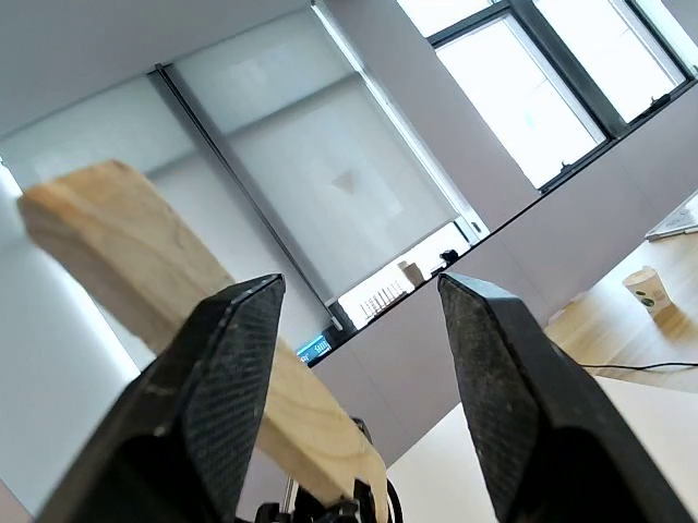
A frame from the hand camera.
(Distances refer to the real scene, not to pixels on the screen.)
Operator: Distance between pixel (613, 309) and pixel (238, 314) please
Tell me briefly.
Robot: The distance is about 110.6 cm.
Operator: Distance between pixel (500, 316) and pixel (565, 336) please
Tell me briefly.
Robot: The distance is about 104.6 cm.
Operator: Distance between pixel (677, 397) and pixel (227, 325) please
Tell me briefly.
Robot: The distance is about 72.6 cm.
